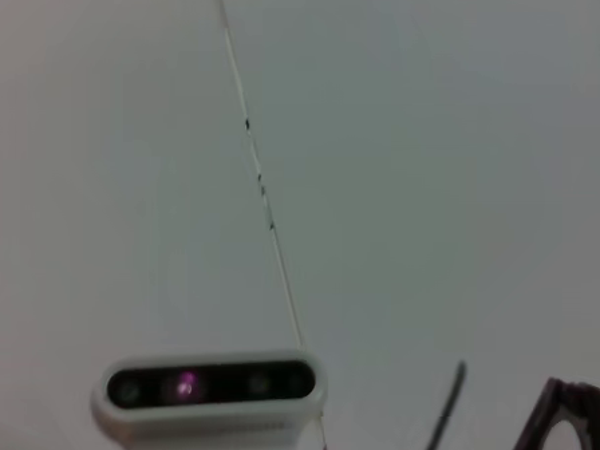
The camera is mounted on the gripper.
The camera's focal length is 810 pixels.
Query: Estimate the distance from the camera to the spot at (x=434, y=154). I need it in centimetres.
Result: It's roughly 71.1 cm from the lens.
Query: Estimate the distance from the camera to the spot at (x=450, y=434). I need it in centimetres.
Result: I'd say 73.0 cm.
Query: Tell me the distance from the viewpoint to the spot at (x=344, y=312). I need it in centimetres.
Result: 71.1 cm, roughly.
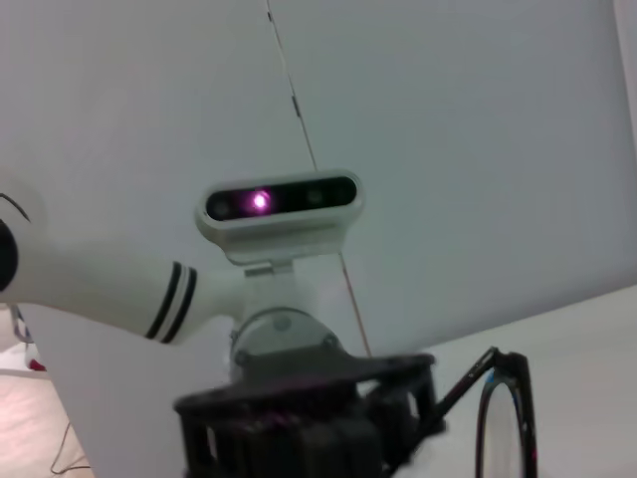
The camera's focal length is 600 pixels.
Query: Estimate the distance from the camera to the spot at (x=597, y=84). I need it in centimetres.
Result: It's roughly 73.3 cm from the lens.
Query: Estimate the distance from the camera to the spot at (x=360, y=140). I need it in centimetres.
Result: I'd say 70.8 cm.
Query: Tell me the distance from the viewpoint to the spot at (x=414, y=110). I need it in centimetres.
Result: 70.8 cm, roughly.
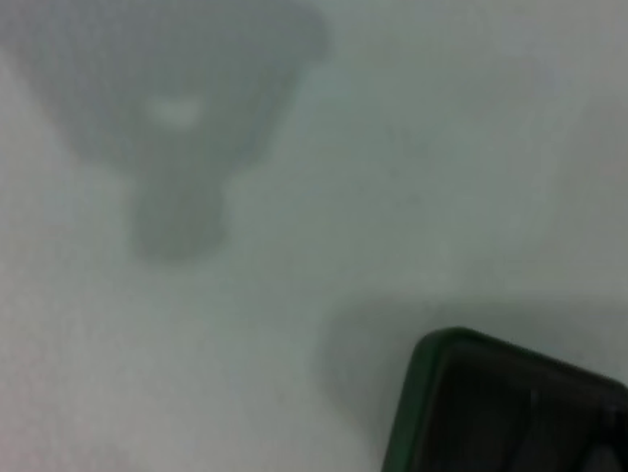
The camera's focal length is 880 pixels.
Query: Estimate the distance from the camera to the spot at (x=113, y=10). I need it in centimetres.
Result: It's roughly 21.9 cm from the lens.
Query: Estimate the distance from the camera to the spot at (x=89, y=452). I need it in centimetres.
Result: I'd say 20.3 cm.
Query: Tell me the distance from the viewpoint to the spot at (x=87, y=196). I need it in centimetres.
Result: 21.1 cm, roughly.
